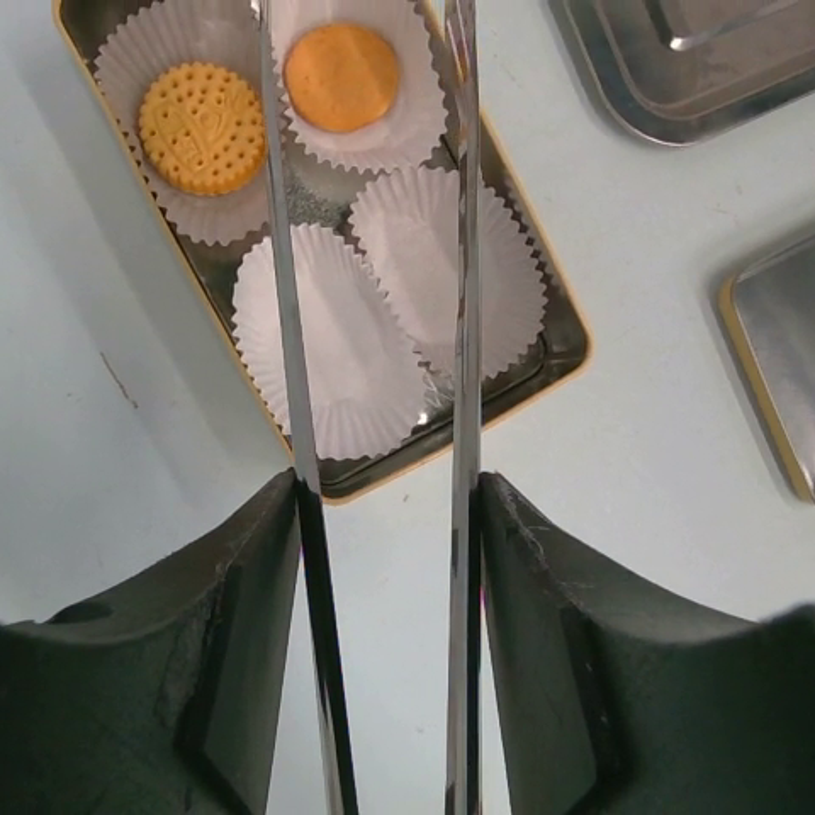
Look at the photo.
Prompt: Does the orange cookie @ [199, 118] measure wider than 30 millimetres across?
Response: Yes.

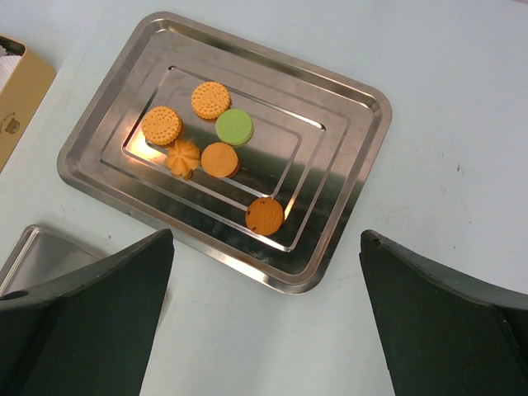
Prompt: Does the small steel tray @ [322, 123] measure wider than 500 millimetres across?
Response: No.

